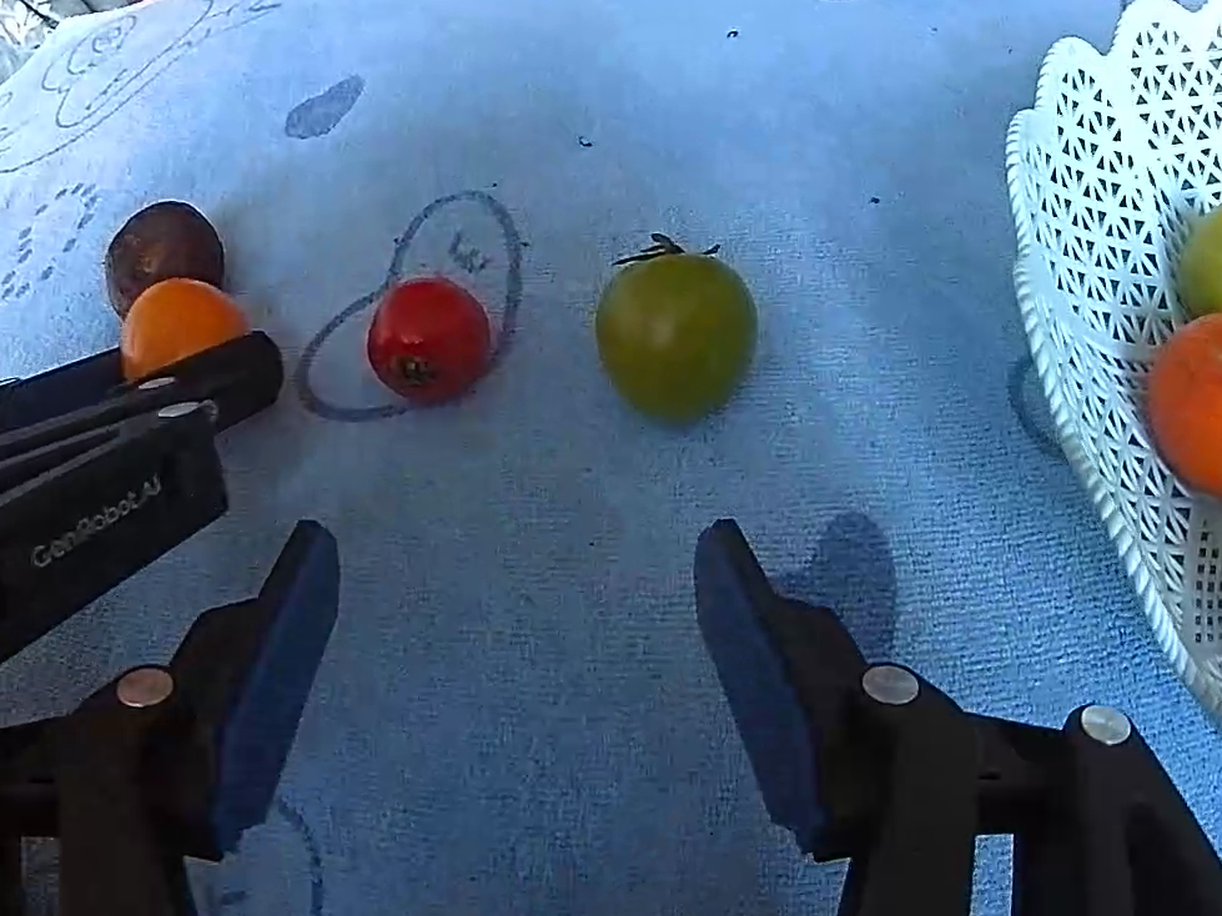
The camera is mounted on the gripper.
What's the minimum gripper opening that fits around the red tomato near column 431, row 335? In centimeters, please. A rough figure will do. Don't use digits.
Answer: three centimetres
Please work out how wide the green fruit near column 674, row 318 is. In centimeters, please. A rough figure will do. Don't use digits.
Answer: three centimetres
Tell me the distance from the viewpoint to the red tomato near column 431, row 335. In centimeters, please. A rough figure will do. Don't use digits.
Answer: seventeen centimetres
Which is nearest the camera out of the dark brown fruit near column 167, row 240 and the white lattice basket near column 1090, row 155?
Answer: the white lattice basket
What distance is the green fruit near column 674, row 318 from the camera at? In centimeters, please. A rough figure will do. Don't use digits.
Answer: fifteen centimetres
